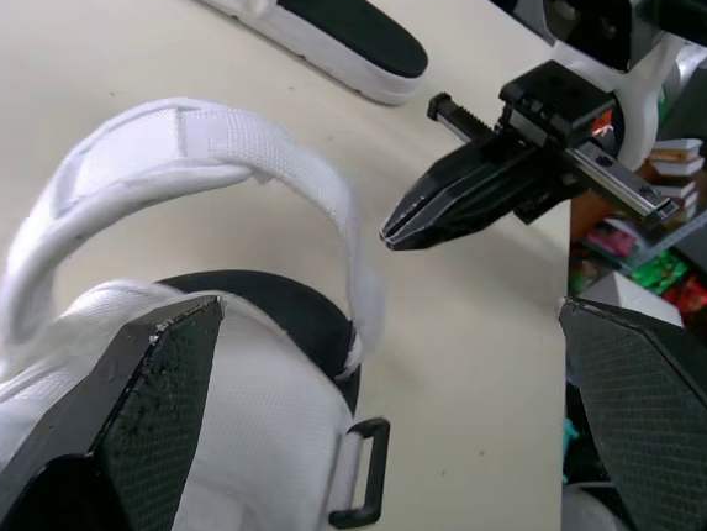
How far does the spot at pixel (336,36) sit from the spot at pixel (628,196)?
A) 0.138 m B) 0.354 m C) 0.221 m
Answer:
C) 0.221 m
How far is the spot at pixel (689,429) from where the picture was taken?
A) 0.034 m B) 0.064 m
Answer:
B) 0.064 m
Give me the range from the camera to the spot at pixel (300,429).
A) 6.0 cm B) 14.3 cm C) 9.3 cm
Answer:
B) 14.3 cm
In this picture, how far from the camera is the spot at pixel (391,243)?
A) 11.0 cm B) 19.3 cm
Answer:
B) 19.3 cm
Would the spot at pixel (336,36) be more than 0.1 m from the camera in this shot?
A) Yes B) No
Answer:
A) Yes
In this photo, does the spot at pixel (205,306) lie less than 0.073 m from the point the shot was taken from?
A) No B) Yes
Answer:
A) No
